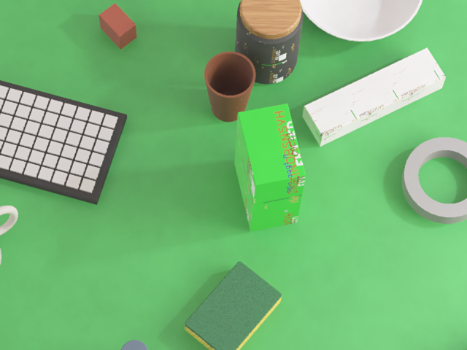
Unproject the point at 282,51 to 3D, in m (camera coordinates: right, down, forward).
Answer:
(0.063, -0.159, 1.886)

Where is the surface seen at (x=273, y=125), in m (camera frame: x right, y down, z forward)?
(0.048, -0.061, 1.773)

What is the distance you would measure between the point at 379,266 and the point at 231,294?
198 millimetres

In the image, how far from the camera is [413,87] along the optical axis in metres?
1.939

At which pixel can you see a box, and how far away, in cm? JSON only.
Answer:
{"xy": [268, 167], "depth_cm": 175.2}

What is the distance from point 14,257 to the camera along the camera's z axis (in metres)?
1.872

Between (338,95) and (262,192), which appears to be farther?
(338,95)

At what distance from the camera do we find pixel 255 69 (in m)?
1.933

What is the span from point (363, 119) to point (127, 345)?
43.8 centimetres

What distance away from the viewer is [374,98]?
1.931 metres

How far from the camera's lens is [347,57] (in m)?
1.992

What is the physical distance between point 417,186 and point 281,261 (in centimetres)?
20.2

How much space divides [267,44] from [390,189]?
25.3 cm

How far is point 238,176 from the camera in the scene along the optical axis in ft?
6.271

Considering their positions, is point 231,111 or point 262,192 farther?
point 231,111

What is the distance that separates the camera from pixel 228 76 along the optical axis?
76.03 inches

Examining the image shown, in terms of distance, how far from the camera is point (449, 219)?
1.890 metres
